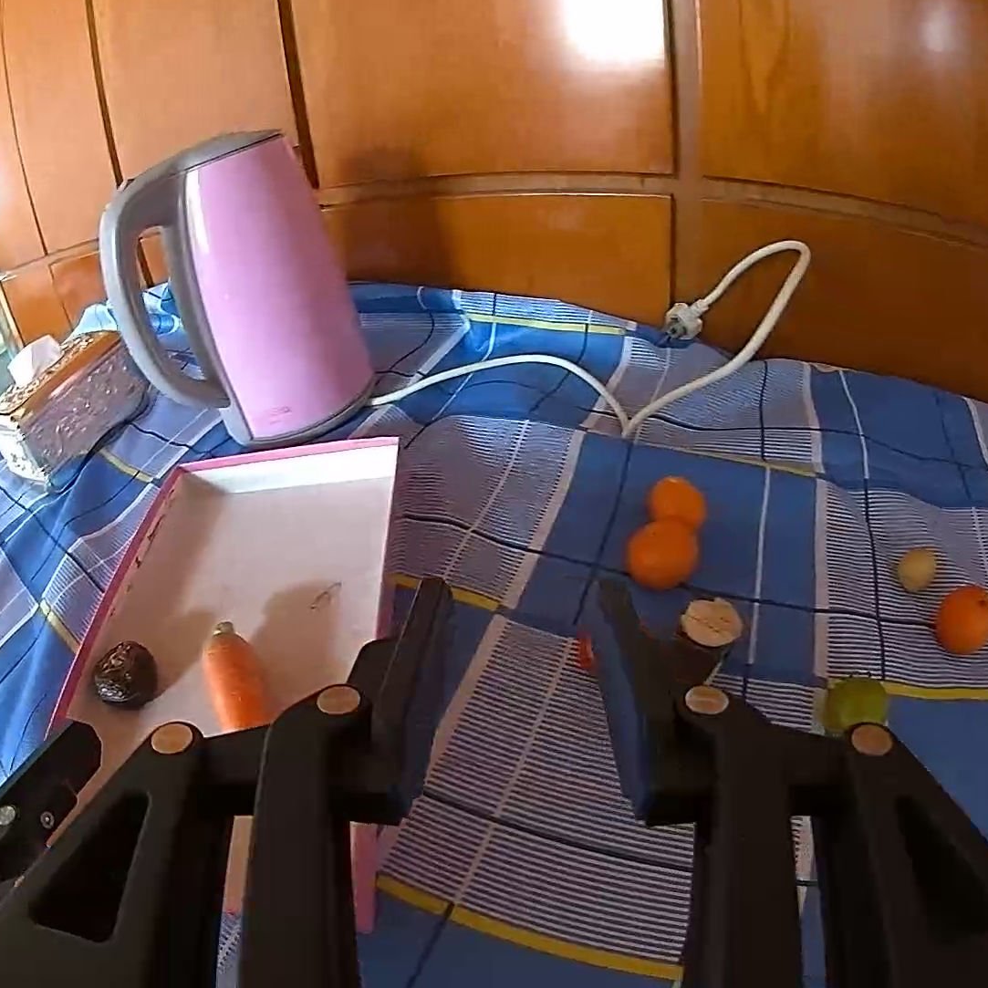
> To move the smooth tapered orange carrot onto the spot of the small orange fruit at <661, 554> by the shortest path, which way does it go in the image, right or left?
right
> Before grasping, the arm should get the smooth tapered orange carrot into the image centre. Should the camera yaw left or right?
left
